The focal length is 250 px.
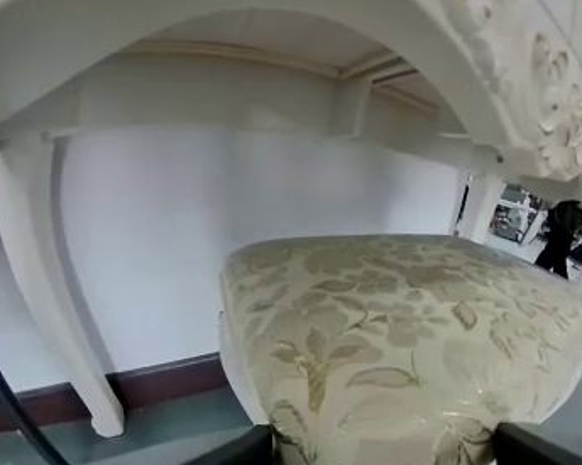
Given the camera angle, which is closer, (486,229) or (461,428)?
(461,428)

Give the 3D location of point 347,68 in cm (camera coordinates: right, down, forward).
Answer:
(6.0, -22.6, 33.5)

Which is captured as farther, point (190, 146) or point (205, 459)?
point (190, 146)

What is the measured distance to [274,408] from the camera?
0.073 m

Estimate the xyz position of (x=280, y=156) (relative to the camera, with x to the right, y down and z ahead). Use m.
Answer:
(-0.023, -0.135, 0.483)

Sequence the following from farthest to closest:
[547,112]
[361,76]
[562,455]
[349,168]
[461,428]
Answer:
[349,168]
[361,76]
[547,112]
[461,428]
[562,455]

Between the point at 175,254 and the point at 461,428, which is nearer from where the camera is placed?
the point at 461,428

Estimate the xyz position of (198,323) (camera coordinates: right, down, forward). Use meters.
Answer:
(-0.199, 0.177, 0.528)

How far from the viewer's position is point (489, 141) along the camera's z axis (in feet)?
0.370

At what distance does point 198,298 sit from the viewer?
0.517 m

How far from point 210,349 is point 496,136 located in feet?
2.001

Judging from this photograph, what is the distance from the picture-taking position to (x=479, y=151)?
0.540 meters

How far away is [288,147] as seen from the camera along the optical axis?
0.481 metres

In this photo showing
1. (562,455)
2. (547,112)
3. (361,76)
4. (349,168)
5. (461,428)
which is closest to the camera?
(562,455)

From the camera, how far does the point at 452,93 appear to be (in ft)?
0.347

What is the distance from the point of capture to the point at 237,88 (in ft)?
1.381

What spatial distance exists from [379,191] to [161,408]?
67.7 cm

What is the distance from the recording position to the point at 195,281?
1.665 feet

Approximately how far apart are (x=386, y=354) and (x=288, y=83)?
0.462m

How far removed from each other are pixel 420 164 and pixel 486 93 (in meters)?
0.546

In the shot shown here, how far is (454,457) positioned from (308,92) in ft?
1.675

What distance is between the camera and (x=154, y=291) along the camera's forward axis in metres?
0.486

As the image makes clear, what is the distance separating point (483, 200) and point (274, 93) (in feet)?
1.792
